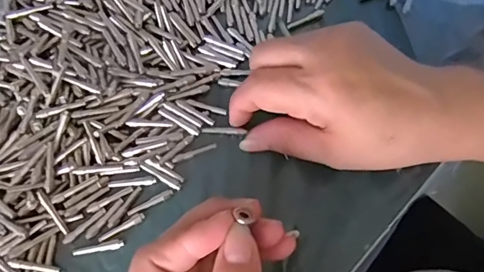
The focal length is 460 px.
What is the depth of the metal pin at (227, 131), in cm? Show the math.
Endpoints: (202, 129), (247, 132)
Real size ≈ 2.9 cm
Size in pixels = sqrt((247 - 202)^2 + (132 - 129)^2) = 45 px
Distance from the camera = focal length * real size / size in pixels = 460 * 2.9 / 45 = 29.6 cm
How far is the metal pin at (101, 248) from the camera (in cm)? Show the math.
Endpoints: (73, 255), (124, 242)
Real size ≈ 3.1 cm
Size in pixels = sqrt((124 - 73)^2 + (255 - 242)^2) = 53 px
Distance from the camera = focal length * real size / size in pixels = 460 * 3.1 / 53 = 26.9 cm
